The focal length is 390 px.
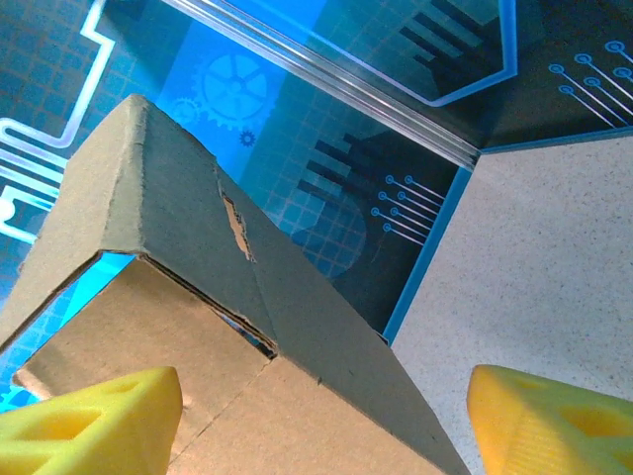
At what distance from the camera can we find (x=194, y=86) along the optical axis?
704 millimetres

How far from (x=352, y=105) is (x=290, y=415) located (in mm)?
728

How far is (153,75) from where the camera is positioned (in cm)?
68.6

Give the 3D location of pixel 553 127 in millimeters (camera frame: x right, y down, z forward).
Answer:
(362, -176, 590)

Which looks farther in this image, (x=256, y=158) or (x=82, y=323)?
(x=256, y=158)

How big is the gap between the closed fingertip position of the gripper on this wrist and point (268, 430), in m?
0.039

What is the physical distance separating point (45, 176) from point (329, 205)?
51.4cm

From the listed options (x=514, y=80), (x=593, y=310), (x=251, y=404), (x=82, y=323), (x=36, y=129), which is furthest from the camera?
(x=36, y=129)

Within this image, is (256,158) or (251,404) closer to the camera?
(251,404)

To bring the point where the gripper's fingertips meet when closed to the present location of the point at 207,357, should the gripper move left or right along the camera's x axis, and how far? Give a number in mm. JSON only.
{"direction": "left", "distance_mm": 31}

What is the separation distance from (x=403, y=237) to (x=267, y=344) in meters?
0.750

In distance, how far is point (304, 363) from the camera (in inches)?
4.73

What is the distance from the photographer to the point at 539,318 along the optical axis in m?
0.491

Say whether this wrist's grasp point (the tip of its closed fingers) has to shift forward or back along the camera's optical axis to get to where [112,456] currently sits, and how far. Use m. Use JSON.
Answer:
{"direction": "back", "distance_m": 0.028}

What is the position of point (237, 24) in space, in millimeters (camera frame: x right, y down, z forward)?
(-143, -388, 687)

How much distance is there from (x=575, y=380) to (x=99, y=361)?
18.94 inches

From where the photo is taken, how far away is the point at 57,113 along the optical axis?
2.163ft

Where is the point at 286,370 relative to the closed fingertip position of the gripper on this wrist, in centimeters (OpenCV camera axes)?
(-1.1, 0.3, 2.1)

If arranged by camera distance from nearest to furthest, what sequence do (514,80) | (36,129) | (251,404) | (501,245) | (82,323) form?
(82,323) → (251,404) → (514,80) → (501,245) → (36,129)

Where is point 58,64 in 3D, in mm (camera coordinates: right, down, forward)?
(-440, -300, 650)

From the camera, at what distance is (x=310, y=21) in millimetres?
615

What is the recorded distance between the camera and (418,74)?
625 mm

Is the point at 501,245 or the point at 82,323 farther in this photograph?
the point at 501,245

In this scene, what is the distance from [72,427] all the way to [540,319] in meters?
0.535

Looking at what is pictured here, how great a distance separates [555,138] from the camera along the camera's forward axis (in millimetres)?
610

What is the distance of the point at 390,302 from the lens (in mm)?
846

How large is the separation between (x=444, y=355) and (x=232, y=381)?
23.05 inches
